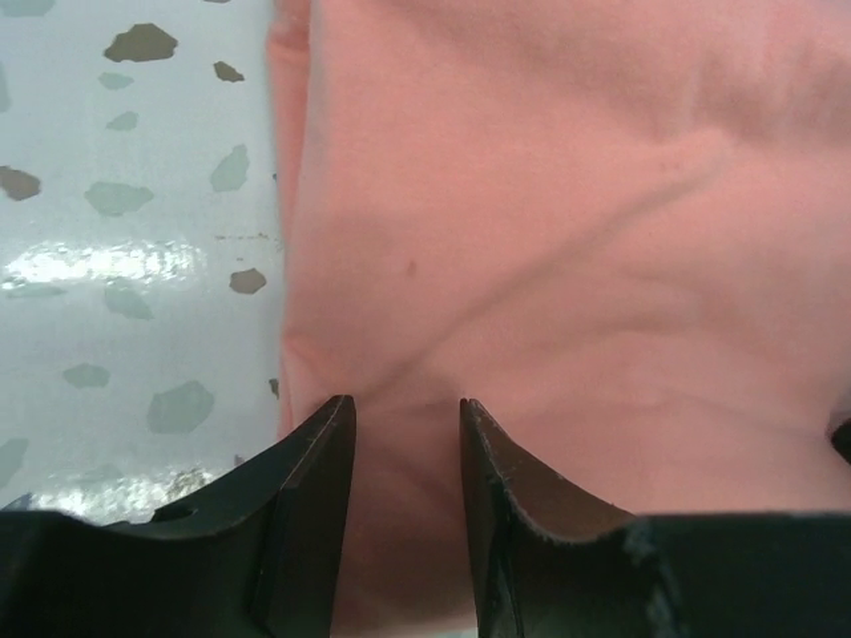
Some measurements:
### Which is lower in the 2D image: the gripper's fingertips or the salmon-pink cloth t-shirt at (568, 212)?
The gripper's fingertips.

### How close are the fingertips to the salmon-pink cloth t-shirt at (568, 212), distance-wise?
7.8 cm.

